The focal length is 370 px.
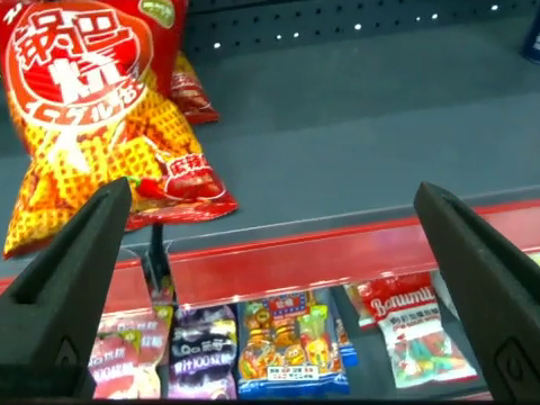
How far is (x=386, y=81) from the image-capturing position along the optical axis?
1.062 feet

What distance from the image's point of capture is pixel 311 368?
1.503 ft

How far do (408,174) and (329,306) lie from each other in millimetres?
326

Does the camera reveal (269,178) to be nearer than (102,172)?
No

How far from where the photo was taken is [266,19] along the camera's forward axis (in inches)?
14.46

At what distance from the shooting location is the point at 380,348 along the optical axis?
0.499 m

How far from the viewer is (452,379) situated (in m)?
0.467

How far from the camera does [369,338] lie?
1.676ft

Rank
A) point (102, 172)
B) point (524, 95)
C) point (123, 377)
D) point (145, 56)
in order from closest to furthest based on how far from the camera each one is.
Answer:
point (102, 172), point (145, 56), point (524, 95), point (123, 377)

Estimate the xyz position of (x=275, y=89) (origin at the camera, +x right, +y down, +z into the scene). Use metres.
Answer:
(0.004, -0.097, 0.324)

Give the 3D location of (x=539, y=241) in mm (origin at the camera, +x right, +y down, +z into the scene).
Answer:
(154, 23, 222)

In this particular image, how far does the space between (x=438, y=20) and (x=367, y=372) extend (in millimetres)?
417

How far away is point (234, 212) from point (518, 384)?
0.159 metres

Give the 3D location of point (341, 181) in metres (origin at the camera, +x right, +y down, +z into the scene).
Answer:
(0.044, -0.012, 0.232)

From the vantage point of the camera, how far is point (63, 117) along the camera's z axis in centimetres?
18.0

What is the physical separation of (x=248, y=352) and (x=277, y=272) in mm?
310

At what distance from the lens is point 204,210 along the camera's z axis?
0.212 metres

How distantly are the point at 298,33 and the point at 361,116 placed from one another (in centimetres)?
14.7

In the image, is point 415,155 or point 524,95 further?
point 524,95

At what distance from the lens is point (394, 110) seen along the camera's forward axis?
0.289m

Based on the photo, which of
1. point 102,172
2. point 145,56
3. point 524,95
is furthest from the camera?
point 524,95

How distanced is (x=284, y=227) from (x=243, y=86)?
0.580 ft

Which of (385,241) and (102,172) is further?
(385,241)
